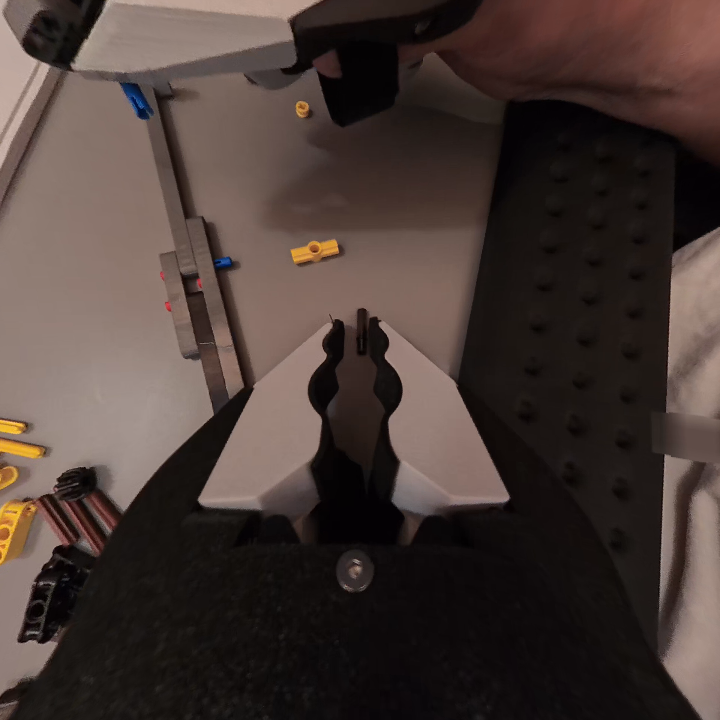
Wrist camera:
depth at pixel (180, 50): 0.084 m
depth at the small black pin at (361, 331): 0.154 m
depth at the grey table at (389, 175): 0.176 m
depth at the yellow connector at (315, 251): 0.161 m
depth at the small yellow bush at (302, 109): 0.175 m
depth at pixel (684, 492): 0.148 m
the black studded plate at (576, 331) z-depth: 0.145 m
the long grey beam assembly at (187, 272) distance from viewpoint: 0.148 m
